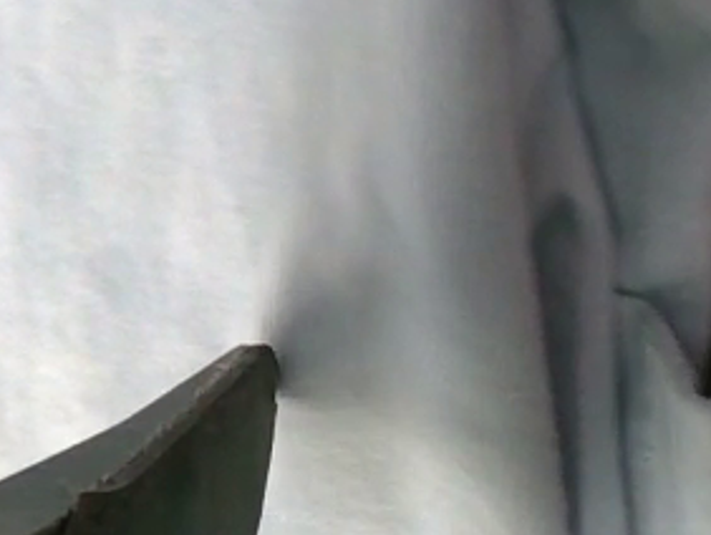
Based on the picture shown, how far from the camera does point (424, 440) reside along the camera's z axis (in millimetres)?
143

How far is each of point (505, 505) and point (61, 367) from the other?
92 mm

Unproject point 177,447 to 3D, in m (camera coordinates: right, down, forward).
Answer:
(-0.019, 0.019, 0.110)

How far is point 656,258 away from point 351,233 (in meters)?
0.043

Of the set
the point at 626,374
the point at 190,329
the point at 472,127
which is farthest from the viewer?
the point at 190,329

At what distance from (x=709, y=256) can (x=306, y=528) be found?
0.082m

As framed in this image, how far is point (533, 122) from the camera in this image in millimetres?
128

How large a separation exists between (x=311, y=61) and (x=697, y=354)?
68 millimetres

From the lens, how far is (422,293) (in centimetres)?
13.3

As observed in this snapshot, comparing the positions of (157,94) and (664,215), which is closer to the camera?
(664,215)

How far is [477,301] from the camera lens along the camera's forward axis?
129mm

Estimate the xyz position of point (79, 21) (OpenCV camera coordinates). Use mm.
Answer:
(-42, -38, 158)

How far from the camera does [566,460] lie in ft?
0.470

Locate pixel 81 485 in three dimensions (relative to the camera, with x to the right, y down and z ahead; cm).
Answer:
(-2.5, 2.1, 9.8)

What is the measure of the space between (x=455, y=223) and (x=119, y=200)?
66 millimetres

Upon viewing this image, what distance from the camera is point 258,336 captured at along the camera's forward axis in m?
0.159

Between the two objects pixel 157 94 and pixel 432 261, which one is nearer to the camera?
pixel 432 261

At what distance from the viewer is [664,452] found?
14.4 centimetres

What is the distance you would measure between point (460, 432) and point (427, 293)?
0.070 feet

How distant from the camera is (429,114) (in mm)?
122

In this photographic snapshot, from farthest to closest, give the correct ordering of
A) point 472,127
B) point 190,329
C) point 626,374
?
point 190,329, point 626,374, point 472,127

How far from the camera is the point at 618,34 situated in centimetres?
12.5

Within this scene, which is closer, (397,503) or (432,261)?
(432,261)
